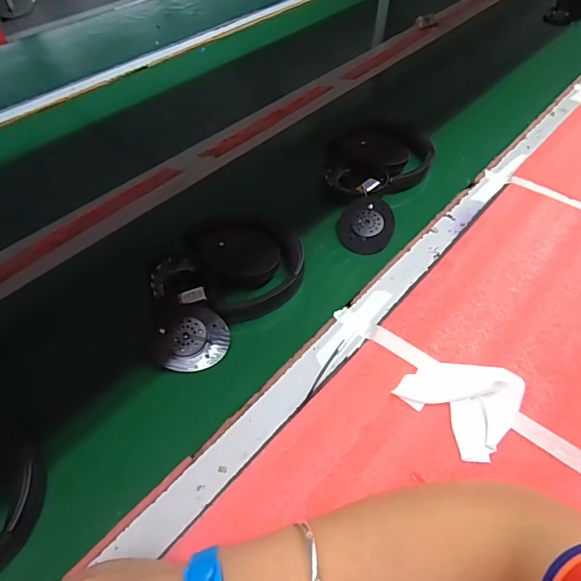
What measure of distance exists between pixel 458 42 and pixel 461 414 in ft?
4.683

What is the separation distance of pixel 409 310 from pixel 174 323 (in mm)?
250

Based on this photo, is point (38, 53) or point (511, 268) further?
point (38, 53)

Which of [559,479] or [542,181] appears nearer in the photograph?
[559,479]

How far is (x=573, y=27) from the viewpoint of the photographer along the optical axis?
1010 millimetres

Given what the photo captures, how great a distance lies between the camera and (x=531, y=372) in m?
0.425

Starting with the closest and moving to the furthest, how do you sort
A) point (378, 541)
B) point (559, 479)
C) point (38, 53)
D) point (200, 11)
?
point (378, 541) < point (559, 479) < point (38, 53) < point (200, 11)

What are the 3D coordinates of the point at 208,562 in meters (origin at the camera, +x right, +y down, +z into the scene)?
(-0.054, 0.178, 0.288)

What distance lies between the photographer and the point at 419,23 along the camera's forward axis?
39.75 inches

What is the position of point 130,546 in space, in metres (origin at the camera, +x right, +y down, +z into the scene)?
(-0.126, 0.202, 0.347)

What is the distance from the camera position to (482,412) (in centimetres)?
39.6

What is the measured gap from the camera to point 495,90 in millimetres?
909

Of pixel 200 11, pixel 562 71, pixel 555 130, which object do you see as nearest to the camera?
pixel 555 130

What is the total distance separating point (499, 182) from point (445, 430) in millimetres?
401

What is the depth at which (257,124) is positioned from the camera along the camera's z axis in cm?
76.0

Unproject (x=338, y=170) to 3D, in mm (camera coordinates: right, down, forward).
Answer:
(69, -172, 631)

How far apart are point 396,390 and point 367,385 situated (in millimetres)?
27

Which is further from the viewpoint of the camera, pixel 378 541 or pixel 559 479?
pixel 559 479

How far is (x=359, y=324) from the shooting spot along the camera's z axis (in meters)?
0.473

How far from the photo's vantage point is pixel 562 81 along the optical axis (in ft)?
2.863

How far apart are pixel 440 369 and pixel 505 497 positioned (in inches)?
6.06

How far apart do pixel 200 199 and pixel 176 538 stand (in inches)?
23.00

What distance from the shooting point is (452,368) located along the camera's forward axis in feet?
1.400
